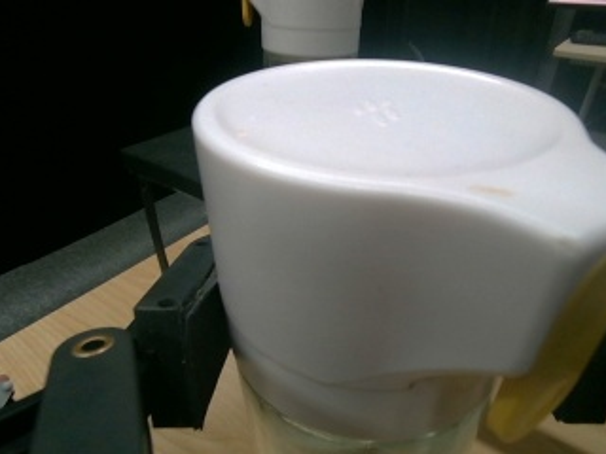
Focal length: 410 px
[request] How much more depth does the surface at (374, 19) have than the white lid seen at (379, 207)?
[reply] About 4.5 feet
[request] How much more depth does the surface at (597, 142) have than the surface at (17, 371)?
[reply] About 3.9 feet
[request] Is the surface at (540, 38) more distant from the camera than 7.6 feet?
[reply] No
